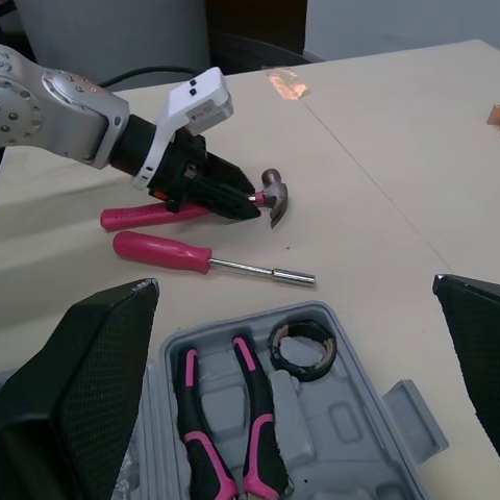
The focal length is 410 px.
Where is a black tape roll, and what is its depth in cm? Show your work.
Pixel: (307, 328)
Opposite edges: (270, 351), (335, 351)
Size in the image = 335 − 270 = 65 px
Actual size ≈ 4.2 cm
Distance from the camera = focal length × actual size / size in the image = 410 × 4.2 / 65 = 26.5 cm
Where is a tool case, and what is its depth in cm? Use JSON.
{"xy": [353, 443], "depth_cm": 22.4}
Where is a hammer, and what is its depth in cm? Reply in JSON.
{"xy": [115, 219], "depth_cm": 37.7}
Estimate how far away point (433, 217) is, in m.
0.381
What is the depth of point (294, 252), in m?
0.352
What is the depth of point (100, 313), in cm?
7.3
